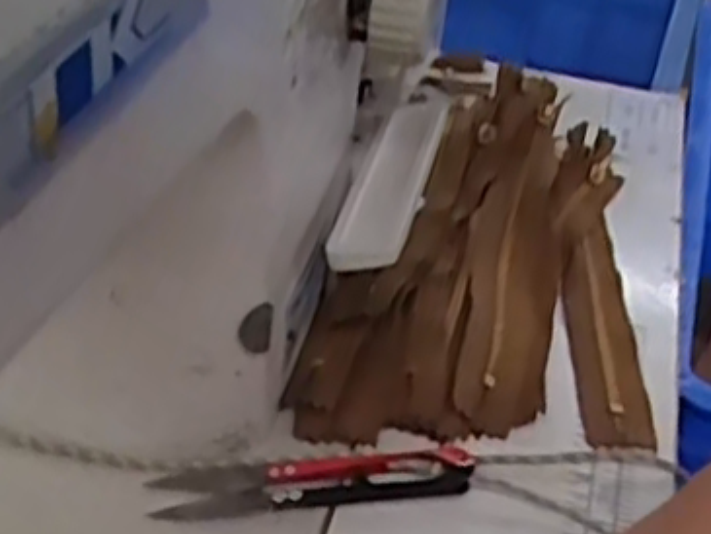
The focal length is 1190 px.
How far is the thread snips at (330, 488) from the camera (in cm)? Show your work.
Edges: (149, 488), (474, 457)
Physical size ≈ 10.8 cm
Size in pixels = √((474 − 149)² + (488 − 457)²) = 326 px
Distance from the camera = focal length × physical size / size in pixels = 1190 × 10.8 / 326 = 39.4 cm
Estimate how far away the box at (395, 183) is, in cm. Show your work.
Edges: (430, 98), (357, 271)
Physical size ≈ 6.9 cm
Size in pixels = √((430 − 357)² + (271 − 98)²) = 188 px
Distance from the camera = focal length × physical size / size in pixels = 1190 × 6.9 / 188 = 43.7 cm
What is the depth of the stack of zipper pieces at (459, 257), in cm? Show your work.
Edges: (499, 65), (499, 439)
Physical size ≈ 16.3 cm
Size in pixels = 439 − 65 = 374 px
Distance from the camera = focal length × physical size / size in pixels = 1190 × 16.3 / 374 = 51.9 cm
